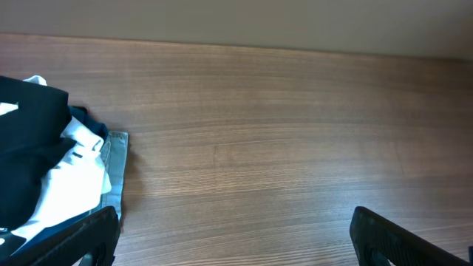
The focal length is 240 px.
1. how far till the fingertips are even with the white garment located at (x=75, y=174)
Answer in cm.
20.8 cm
2. How far does the white garment located at (x=75, y=174) sit to either side of the jaws in cm?
23.1 cm left
